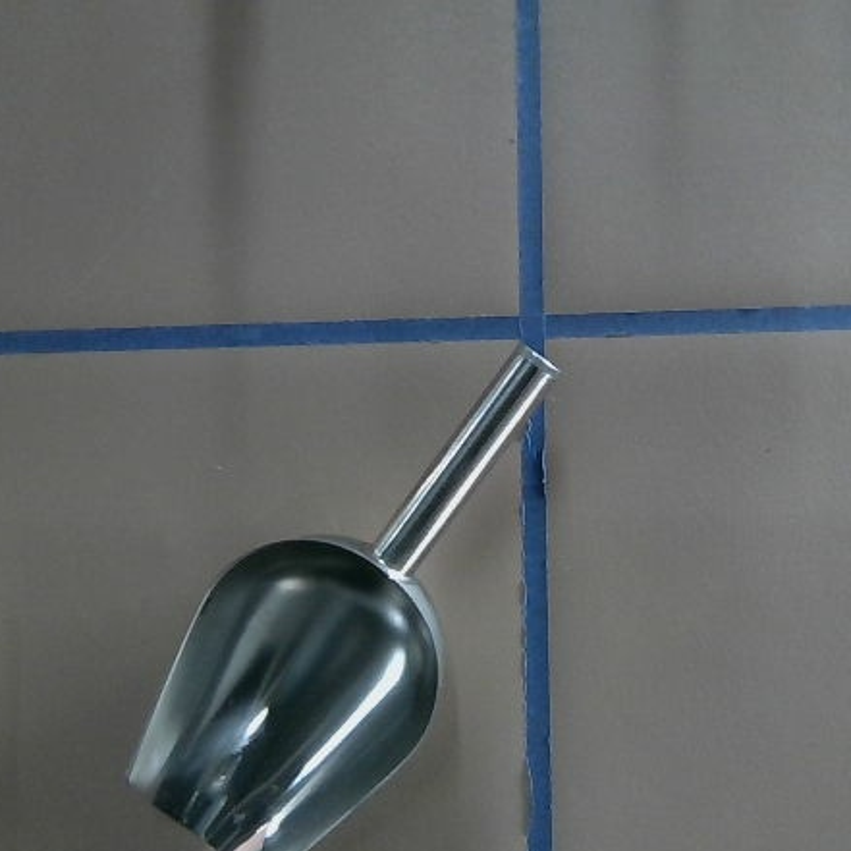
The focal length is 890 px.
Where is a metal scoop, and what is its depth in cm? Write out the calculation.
Location: (290, 713)
Endpoints: (187, 827), (553, 364)
Size in the image = √((553 - 187)² + (827 - 364)²) = 590 px
True size ≈ 23.4 cm
Distance = focal length × true size / size in the image = 890 × 23.4 / 590 = 35.3 cm
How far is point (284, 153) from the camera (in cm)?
38.6
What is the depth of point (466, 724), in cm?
36.8
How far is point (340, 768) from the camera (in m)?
0.34
